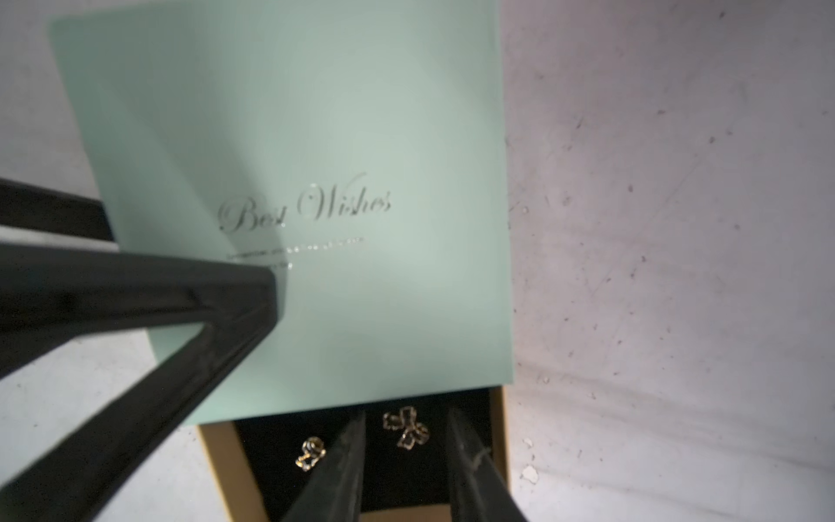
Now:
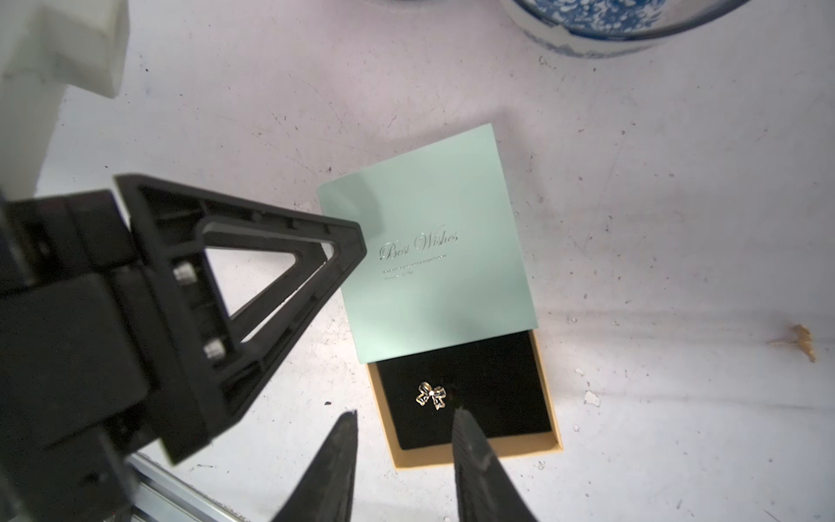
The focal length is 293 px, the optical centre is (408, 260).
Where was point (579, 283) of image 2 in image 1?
[570, 335]
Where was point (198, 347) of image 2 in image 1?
moved
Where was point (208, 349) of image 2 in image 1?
moved
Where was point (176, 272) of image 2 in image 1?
moved
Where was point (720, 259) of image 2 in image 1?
[734, 350]
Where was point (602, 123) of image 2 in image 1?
[692, 114]
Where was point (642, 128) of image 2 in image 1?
[734, 146]
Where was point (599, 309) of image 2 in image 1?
[580, 373]
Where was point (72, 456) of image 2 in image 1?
moved
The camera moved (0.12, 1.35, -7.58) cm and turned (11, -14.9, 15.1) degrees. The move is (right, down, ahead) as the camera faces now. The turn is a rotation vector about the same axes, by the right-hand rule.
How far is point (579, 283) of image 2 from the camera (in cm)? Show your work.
Same point in image 1: (570, 335)
Lens distortion: small
Without the rotation = (570, 335) rotated by (-11, 14.9, -15.1) degrees = (734, 352)
Parallax in x = 734 - 579 = 155 px
Pixels from centre = 734 - 408 = 326 px
Depth = (focal length × move right - pixels from centre × move ahead) / parallax = (293 × 0.12 - 326 × (-7.58)) / 155 = (35.16 - (-2471.08)) / 155 = 2506.24 / 155 = 16.2 cm
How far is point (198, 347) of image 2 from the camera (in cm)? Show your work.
Same point in image 1: it moved, so can't triangulate
Depth by eye ≈ 7.5 cm
